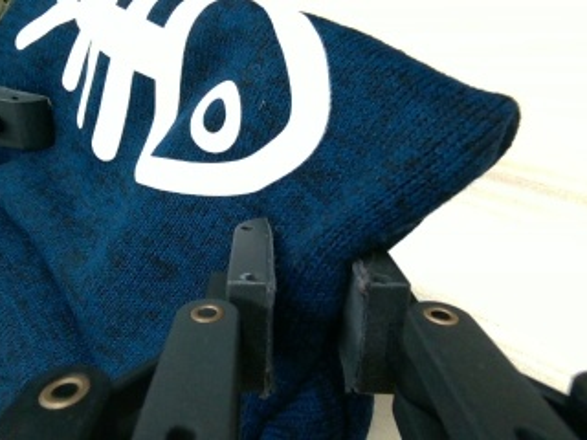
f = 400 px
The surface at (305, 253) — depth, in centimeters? 8 centimeters
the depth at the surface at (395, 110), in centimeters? 7 centimeters
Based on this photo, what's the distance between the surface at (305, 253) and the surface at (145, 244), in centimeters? 5 centimeters
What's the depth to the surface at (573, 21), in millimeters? 207 millimeters
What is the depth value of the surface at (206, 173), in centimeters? 10 centimeters
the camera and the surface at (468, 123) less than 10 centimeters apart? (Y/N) Y
